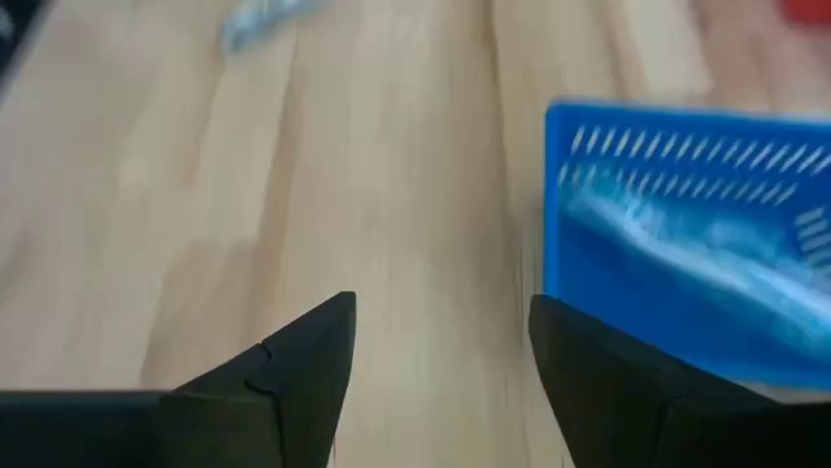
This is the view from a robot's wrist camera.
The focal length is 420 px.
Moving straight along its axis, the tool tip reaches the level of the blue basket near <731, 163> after 0.105m.
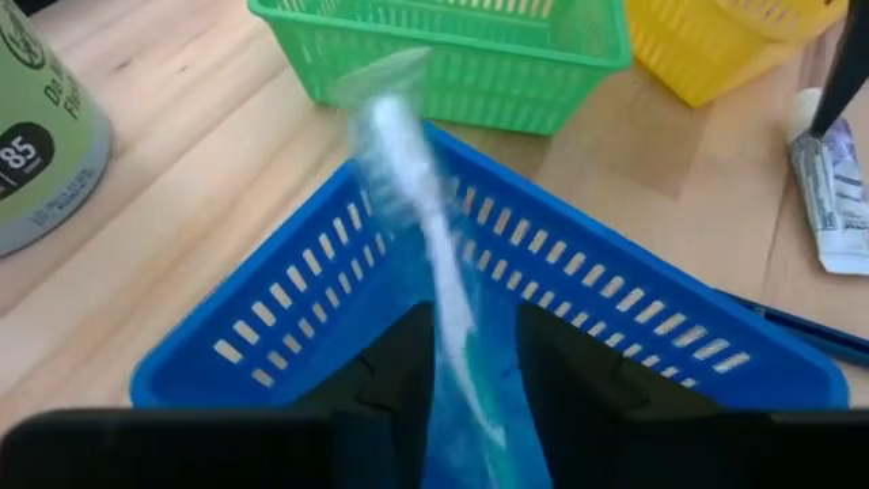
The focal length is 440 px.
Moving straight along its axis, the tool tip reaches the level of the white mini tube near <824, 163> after 0.124m.
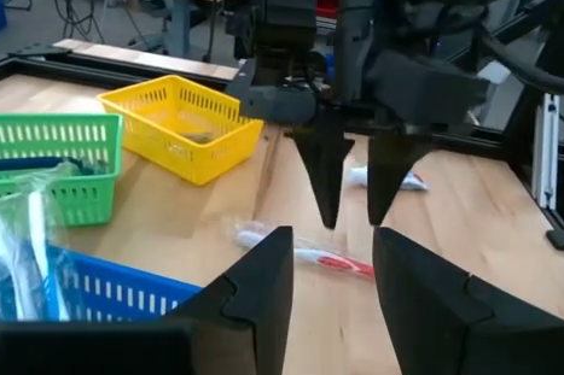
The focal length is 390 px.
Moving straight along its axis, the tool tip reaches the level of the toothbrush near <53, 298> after 0.077m.
